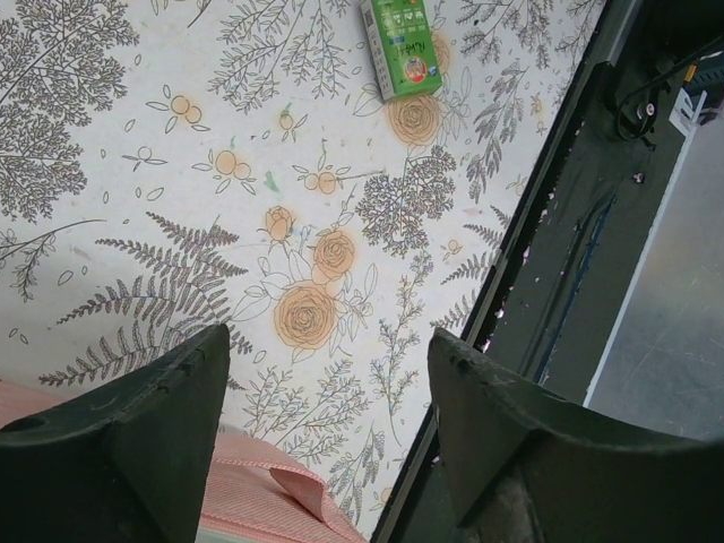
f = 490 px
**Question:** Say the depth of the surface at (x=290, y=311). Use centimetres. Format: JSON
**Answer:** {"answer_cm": 28.4}

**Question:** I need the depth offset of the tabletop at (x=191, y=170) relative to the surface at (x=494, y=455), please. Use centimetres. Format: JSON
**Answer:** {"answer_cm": 16.3}

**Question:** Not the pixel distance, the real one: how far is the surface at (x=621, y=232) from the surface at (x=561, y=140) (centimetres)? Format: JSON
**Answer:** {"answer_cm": 9.9}

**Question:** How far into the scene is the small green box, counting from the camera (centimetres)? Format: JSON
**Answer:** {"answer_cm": 29.0}

